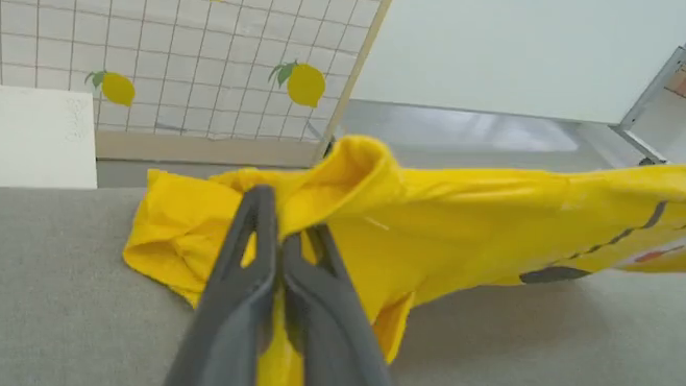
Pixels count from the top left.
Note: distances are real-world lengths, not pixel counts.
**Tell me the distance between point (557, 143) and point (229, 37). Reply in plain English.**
Taking depth into account, point (557, 143) and point (229, 37) are 1241 mm apart.

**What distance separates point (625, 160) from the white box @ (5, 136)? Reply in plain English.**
The actual distance between point (625, 160) and the white box @ (5, 136) is close to 1741 mm.

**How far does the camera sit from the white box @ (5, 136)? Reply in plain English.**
The white box @ (5, 136) sits 640 mm from the camera.

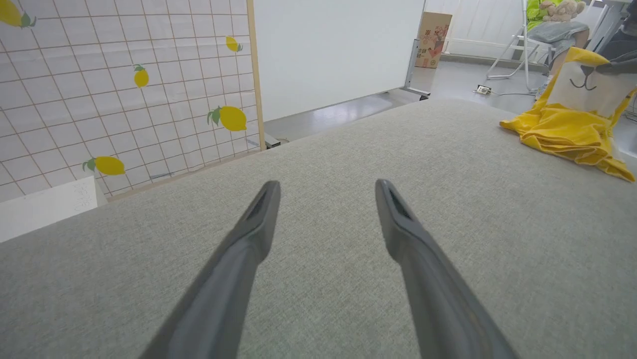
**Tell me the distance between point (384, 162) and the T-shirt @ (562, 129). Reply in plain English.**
Taking depth into account, point (384, 162) and the T-shirt @ (562, 129) are 300 mm apart.

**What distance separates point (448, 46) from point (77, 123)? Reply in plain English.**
The actual distance between point (448, 46) and point (77, 123) is close to 3393 mm.

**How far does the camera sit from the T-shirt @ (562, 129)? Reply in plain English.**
The T-shirt @ (562, 129) sits 346 mm from the camera.

